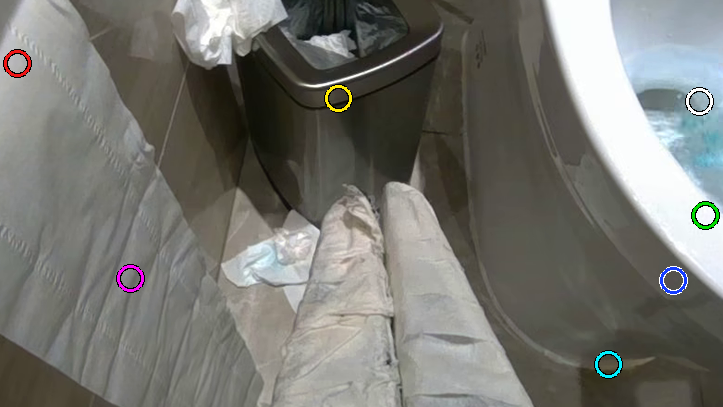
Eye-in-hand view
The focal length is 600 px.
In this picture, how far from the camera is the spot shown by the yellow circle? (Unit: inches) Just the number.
23.5
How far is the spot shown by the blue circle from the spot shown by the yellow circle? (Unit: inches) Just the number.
13.4
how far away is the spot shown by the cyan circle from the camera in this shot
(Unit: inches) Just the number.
30.3
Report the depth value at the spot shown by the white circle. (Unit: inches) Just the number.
24.9
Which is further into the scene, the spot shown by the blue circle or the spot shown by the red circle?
spot shown by the blue circle
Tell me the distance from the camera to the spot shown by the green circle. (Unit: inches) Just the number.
14.6
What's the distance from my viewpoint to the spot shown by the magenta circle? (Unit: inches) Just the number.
10.3
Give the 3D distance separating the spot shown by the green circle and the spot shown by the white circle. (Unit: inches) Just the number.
12.3
